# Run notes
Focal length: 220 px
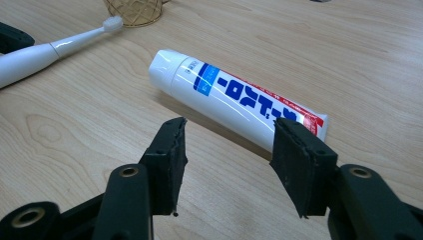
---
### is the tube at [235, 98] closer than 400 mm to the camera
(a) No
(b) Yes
b

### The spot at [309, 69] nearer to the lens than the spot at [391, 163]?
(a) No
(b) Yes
a

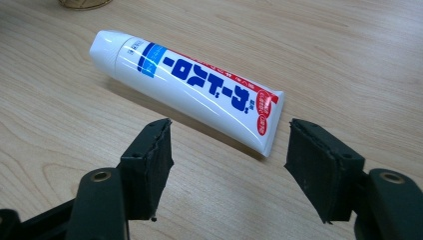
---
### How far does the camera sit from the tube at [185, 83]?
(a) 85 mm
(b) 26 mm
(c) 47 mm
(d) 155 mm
d

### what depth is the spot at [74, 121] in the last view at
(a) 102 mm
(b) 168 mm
b

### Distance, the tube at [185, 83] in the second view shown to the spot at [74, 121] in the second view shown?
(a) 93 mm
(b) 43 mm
a

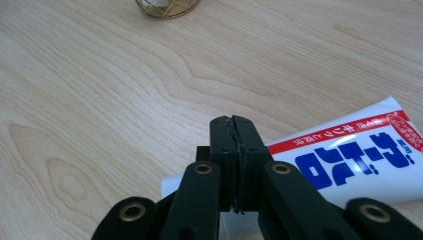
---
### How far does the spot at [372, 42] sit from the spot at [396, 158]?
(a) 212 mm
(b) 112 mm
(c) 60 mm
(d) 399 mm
b

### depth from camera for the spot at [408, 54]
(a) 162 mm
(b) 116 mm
a

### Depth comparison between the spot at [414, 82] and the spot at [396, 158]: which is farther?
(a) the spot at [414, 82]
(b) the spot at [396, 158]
a

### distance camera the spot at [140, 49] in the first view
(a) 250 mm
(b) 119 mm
a

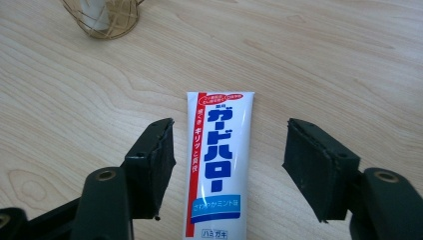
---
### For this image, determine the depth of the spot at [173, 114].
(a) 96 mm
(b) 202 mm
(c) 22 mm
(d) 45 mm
b

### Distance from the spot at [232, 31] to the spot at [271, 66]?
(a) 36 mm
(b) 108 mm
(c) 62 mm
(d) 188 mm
c

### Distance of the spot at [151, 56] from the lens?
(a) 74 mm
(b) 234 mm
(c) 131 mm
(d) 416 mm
b

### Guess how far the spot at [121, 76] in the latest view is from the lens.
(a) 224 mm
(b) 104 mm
a

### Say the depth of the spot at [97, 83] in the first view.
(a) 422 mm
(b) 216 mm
b

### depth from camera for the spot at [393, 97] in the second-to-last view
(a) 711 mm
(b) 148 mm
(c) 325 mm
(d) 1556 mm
b

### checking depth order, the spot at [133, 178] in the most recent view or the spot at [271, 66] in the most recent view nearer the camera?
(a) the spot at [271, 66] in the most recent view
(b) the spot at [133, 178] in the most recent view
b

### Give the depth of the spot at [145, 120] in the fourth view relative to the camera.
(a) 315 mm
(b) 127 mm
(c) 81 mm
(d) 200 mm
d

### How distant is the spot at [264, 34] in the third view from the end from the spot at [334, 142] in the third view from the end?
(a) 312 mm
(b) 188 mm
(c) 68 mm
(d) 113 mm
b

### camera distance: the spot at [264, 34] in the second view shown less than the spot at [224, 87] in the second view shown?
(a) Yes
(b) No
b

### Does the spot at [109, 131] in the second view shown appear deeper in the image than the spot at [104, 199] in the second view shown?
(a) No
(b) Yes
b

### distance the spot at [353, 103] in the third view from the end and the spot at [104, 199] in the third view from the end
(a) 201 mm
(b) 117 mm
a

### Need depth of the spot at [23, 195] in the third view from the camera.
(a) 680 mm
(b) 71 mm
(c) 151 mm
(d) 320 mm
c

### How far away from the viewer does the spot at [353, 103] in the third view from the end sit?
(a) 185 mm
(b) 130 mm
a

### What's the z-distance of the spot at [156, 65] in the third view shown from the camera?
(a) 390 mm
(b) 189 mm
b

